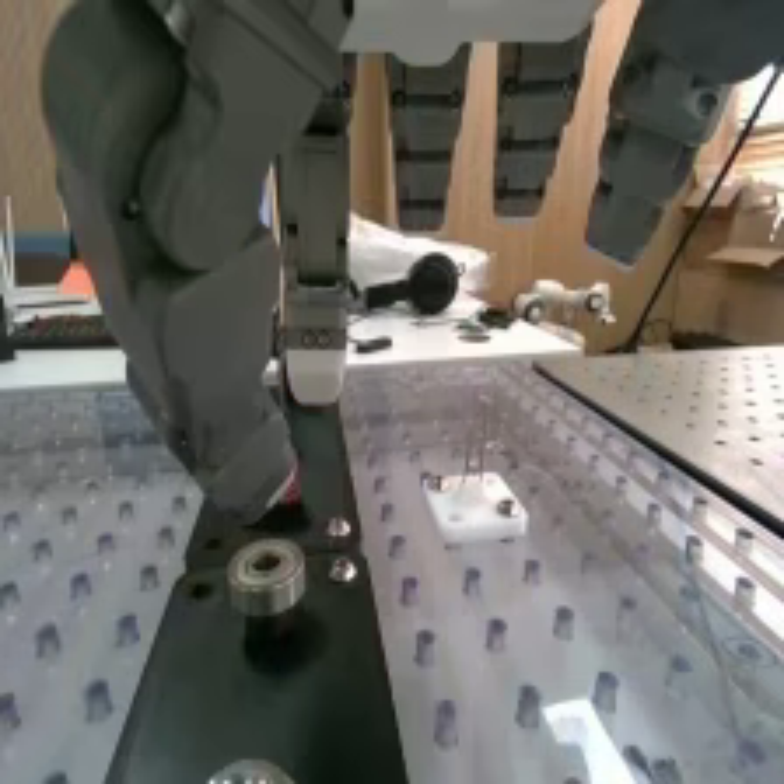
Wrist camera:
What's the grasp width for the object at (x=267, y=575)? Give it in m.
0.022

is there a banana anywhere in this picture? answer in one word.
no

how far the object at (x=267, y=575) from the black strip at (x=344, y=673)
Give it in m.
0.031

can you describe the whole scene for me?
a grey robot hand with several segmented fingers reaches down over a clear surface covered in rows of holes, with a black plate running down the middle. a round metal ring sits on a post on the plate, and a small white block with screws is off to the right. behind that there's a white table with various items, a wooden wall and some cardboard boxes.

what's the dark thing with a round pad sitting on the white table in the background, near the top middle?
it looks like a pair of black headphones.

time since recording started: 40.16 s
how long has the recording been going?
it's been going for 40.16 s.

